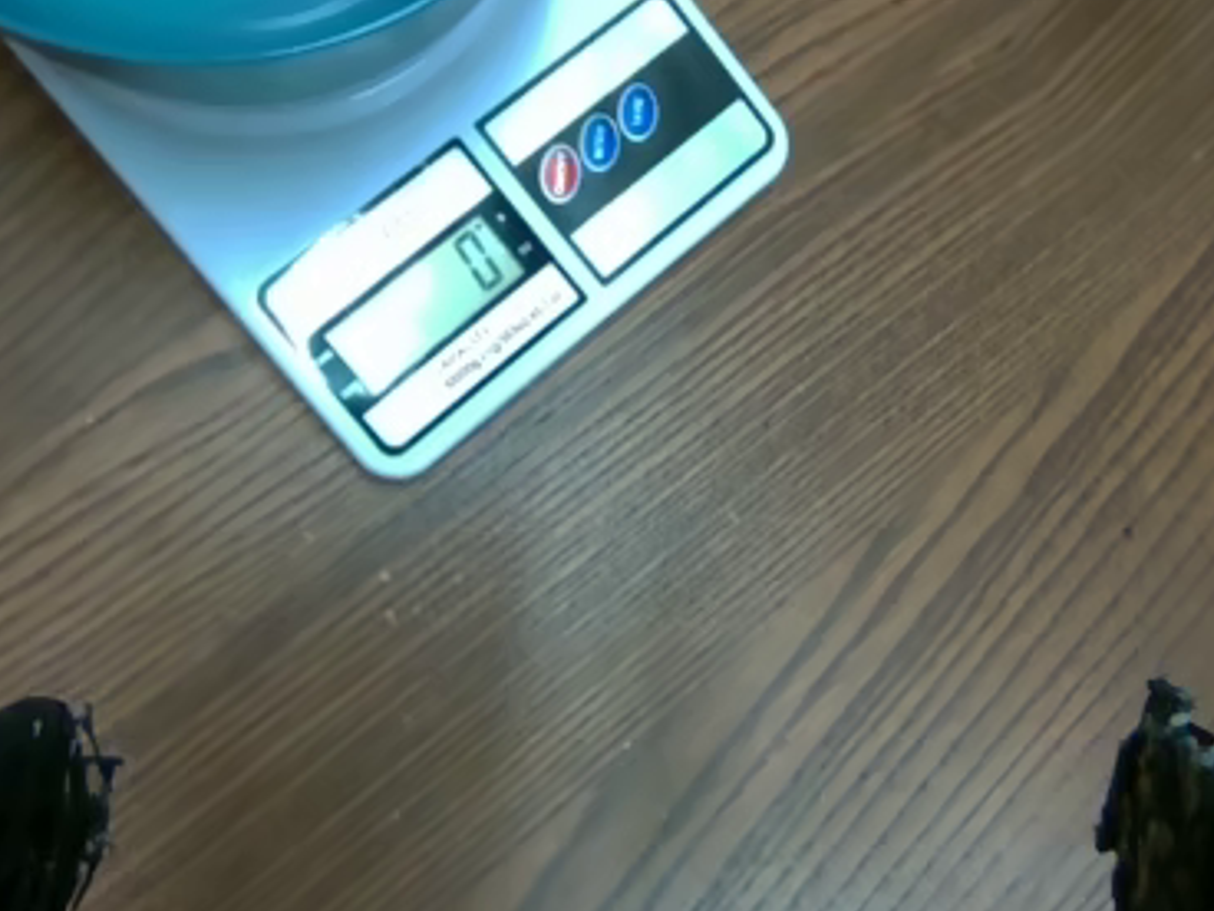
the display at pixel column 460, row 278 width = 0.02 m.
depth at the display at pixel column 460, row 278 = 0.28 m.
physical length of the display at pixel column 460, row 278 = 0.05 m.
